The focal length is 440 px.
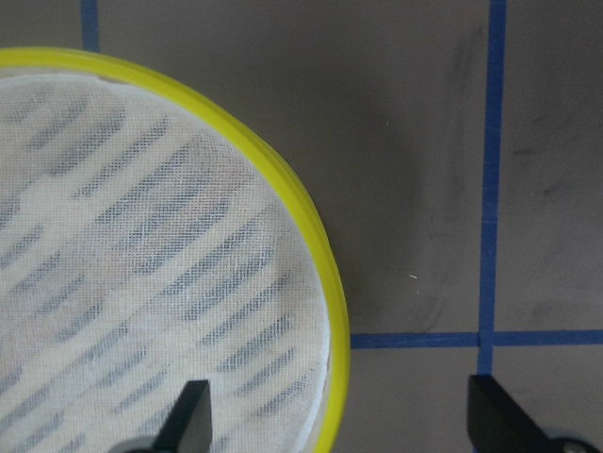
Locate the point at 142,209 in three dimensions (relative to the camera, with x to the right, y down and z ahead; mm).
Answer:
(-69, -6, 183)

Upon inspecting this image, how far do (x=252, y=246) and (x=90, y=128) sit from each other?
0.080m

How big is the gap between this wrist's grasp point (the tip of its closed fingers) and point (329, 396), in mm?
30

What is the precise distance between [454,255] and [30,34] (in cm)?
28.9

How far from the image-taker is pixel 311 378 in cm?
19.2

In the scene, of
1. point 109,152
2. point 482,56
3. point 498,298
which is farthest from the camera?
point 498,298

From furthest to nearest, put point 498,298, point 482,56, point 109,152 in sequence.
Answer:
point 498,298
point 482,56
point 109,152

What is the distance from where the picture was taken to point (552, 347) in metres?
0.282

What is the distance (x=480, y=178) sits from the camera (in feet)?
0.876

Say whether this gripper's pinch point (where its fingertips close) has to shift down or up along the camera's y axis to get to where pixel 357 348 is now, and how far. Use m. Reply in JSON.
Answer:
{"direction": "down", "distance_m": 0.021}

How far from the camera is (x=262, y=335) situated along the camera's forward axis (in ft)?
0.626

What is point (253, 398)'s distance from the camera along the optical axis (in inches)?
7.65

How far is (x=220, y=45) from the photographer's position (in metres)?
0.256

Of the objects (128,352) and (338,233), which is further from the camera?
(338,233)

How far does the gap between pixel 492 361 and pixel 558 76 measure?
0.596 ft

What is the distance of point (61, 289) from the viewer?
0.619ft

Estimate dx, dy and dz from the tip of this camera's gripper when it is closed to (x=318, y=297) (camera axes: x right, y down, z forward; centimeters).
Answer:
(-0.6, -2.8, 2.8)

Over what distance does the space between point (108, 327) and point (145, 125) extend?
0.089 metres

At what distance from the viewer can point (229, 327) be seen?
0.191 metres

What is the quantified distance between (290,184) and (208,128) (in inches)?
1.63

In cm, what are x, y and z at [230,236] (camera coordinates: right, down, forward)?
(-3.3, 0.5, 18.5)

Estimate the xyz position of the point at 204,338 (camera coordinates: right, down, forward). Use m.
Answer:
(-0.045, 0.050, 0.191)

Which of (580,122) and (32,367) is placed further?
(580,122)

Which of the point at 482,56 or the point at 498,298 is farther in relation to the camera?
the point at 498,298

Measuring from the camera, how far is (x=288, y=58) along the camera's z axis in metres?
0.258

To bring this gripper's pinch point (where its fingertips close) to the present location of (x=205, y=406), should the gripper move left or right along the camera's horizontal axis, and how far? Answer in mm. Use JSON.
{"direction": "left", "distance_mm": 43}

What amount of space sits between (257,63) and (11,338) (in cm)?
18.9
